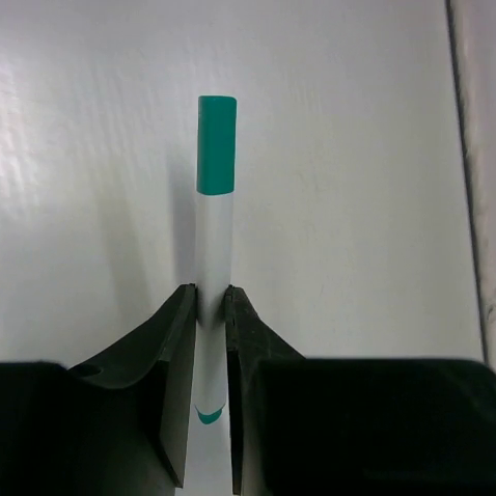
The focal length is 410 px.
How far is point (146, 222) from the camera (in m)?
0.18
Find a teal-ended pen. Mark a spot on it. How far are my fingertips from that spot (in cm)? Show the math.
Where the fingertips would meet: pixel (208, 298), depth: about 14.9 cm
Teal-ended pen: pixel (217, 111), depth: about 12.3 cm
Ahead = object depth - fingertip depth = 12.3 - 14.9 = -2.6 cm
Right of the fingertips: about 0.4 cm
Down from the fingertips: about -6.0 cm
Straight-line distance = sqrt(ahead^2 + right^2 + down^2) = sqrt((-2.6)^2 + 0.4^2 + (-6.0)^2) = 6.6 cm
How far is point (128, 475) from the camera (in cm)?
6.1
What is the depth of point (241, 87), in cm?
20.0
